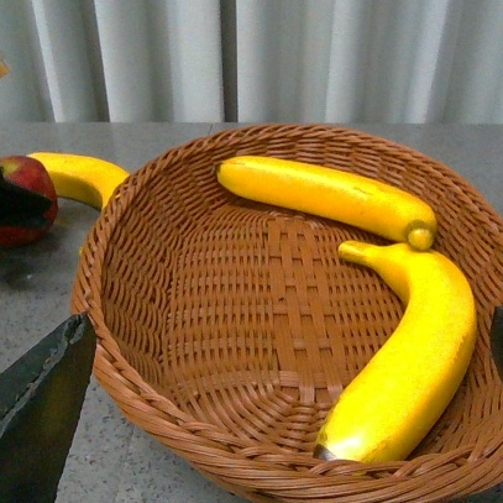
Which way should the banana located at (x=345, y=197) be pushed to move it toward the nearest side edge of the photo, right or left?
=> right
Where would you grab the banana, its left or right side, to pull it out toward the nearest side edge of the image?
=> right
